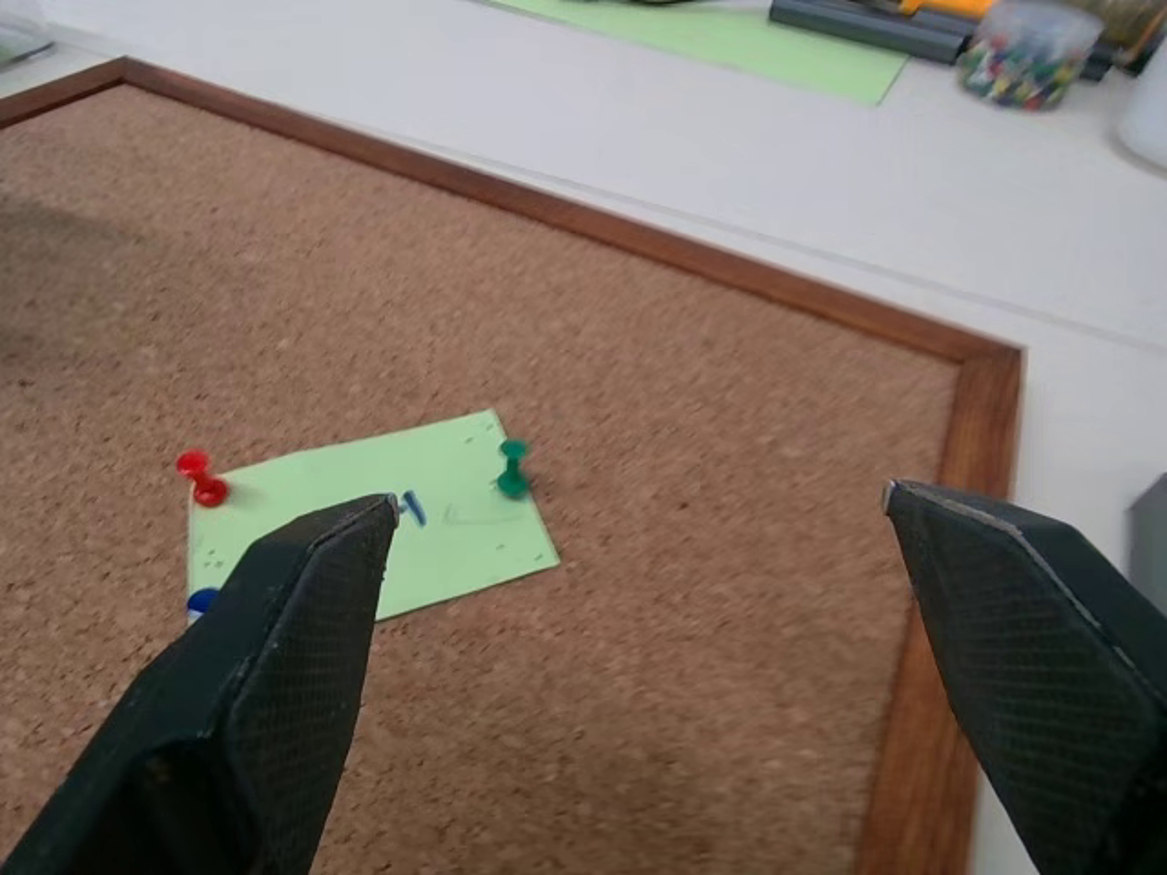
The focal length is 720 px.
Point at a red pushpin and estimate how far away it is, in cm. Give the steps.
Pixel: (212, 491)
Opposite edges: (188, 451), (217, 503)
Size in pixels = sqrt((217 - 188)**2 + (503 - 451)**2) = 60 px
Real size ~ 1.4 cm
Distance = focal length * real size / size in pixels = 720 * 1.4 / 60 = 16.8 cm
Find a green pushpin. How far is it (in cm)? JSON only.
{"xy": [513, 482], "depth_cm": 17.0}
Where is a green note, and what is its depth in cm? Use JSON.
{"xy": [480, 538], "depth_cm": 16.4}
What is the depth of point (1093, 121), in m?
0.400
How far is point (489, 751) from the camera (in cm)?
13.3
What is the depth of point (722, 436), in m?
0.192
